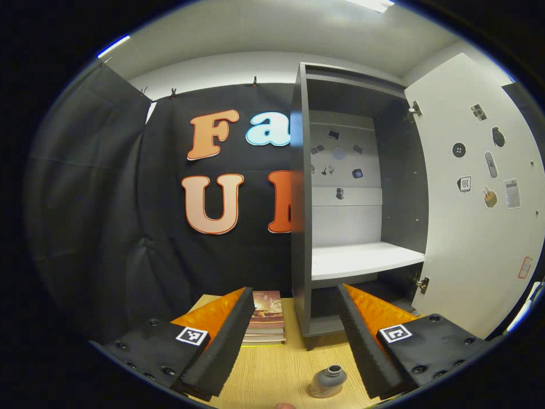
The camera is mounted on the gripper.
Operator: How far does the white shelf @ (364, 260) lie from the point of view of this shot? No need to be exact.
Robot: Its depth is about 41 centimetres.
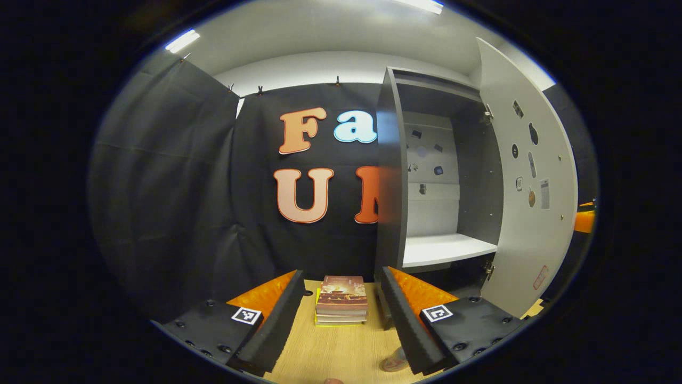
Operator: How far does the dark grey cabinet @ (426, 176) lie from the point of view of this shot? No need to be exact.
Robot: Its depth is about 64 centimetres.
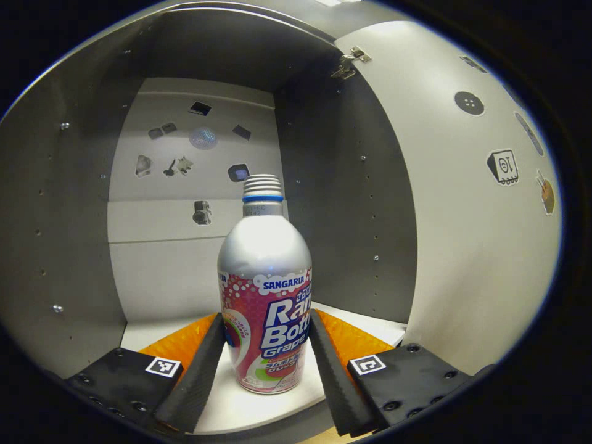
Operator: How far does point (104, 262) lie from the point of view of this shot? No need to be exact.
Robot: Its depth is about 17 centimetres.
